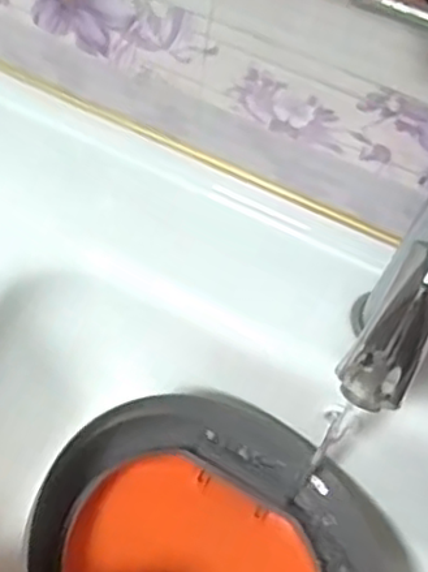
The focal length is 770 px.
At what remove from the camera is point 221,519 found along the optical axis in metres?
0.542

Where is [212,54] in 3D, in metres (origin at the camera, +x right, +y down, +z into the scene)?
(-0.003, -0.153, 0.522)

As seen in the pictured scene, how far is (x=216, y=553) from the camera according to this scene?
526mm

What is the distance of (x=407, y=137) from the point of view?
50.9 cm

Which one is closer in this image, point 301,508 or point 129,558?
point 129,558

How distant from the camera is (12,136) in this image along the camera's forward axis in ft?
2.126

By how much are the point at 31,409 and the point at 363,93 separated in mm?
328

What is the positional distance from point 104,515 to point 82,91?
1.053 ft

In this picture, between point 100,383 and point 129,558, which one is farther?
point 100,383

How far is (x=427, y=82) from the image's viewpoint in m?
0.463

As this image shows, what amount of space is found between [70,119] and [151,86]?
13.5 centimetres

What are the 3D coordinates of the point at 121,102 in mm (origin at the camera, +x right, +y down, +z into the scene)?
(-72, -140, 591)

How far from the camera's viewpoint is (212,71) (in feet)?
1.748

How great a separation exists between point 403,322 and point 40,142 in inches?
14.80

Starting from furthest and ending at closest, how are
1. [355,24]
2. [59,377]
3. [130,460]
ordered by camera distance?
[59,377] > [130,460] > [355,24]

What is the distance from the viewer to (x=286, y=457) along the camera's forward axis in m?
0.575

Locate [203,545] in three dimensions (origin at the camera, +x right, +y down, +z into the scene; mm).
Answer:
(-8, 178, 525)

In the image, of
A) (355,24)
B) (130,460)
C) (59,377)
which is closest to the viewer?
(355,24)

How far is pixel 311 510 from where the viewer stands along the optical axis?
22.00 inches

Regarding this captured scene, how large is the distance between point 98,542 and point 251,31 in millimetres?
339

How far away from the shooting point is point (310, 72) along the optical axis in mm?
501

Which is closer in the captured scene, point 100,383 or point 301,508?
point 301,508

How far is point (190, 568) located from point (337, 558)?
105 millimetres
